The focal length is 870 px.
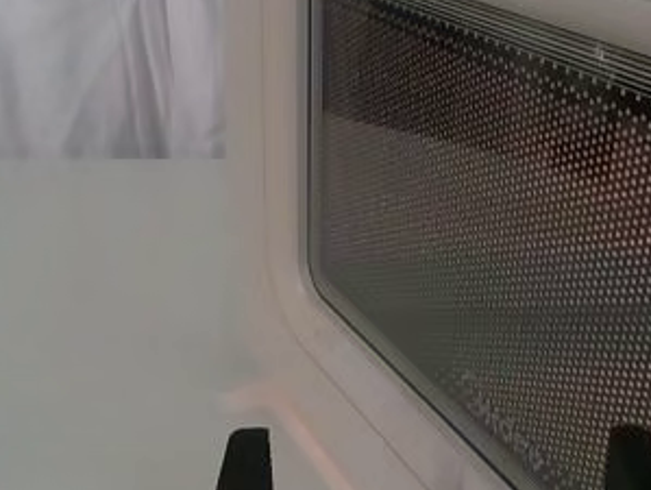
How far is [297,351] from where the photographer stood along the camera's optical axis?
0.353 m

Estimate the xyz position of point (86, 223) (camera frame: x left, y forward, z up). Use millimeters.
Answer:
(146, 542, 14)

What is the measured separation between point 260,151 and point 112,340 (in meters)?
0.154

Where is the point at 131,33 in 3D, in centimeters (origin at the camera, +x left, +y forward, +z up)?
(14.6, 65.1, 16.0)

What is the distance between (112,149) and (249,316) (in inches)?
13.58

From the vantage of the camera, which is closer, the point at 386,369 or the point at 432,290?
the point at 432,290

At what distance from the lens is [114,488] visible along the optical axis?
35.1 cm

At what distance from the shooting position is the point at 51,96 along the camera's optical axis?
0.673 m

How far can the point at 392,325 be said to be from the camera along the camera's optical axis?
288 millimetres

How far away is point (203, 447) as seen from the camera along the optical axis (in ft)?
1.210

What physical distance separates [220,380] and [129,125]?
0.333 metres

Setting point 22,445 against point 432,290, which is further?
point 22,445

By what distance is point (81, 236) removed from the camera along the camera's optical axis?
52.8cm

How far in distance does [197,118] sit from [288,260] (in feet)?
1.207

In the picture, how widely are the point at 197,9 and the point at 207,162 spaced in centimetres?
11.9

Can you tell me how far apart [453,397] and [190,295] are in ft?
0.762

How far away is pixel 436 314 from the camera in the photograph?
26.5 centimetres

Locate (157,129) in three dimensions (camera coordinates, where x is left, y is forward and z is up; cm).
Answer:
(13.1, 68.3, 9.1)

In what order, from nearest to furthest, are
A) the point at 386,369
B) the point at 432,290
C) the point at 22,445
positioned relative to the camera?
the point at 432,290
the point at 386,369
the point at 22,445

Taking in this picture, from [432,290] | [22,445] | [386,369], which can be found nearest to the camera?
[432,290]

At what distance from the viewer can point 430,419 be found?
0.906 feet

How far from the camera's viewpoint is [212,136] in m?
0.683
